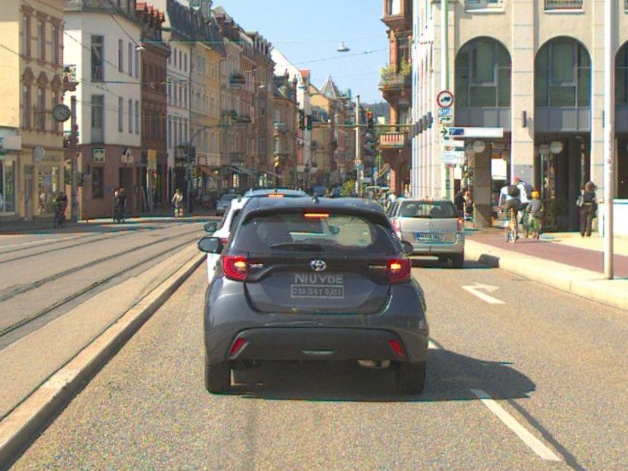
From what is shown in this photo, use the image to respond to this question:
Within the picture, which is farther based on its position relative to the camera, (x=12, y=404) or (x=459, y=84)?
(x=459, y=84)

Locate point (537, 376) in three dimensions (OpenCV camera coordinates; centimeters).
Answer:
(192, 115, 1189)

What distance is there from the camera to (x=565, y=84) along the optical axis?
49.5m

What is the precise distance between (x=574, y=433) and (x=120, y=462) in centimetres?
302

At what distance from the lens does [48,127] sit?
7559cm

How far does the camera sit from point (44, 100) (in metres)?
75.1

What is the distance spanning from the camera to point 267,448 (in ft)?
27.6

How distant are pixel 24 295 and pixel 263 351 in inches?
408

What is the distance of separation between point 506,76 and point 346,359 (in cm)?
3958

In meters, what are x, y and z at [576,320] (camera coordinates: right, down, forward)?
(3.29, 1.01, 17.29)

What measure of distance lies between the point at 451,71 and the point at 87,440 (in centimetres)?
4182

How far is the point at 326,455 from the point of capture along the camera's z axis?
8.13 metres

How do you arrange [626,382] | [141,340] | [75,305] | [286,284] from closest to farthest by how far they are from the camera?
1. [286,284]
2. [626,382]
3. [141,340]
4. [75,305]

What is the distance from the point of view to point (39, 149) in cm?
7271

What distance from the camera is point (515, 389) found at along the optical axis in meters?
11.1

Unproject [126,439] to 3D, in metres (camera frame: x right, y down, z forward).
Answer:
(-1.17, 1.21, 8.63)

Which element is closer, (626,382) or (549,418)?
(549,418)

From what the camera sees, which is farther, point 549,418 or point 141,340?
point 141,340

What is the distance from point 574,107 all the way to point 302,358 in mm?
40375

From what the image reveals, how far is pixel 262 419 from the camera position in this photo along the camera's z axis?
9.64 metres

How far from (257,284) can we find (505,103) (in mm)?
40335

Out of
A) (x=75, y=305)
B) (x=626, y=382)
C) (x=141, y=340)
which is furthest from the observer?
(x=75, y=305)

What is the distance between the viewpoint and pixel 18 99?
70652mm
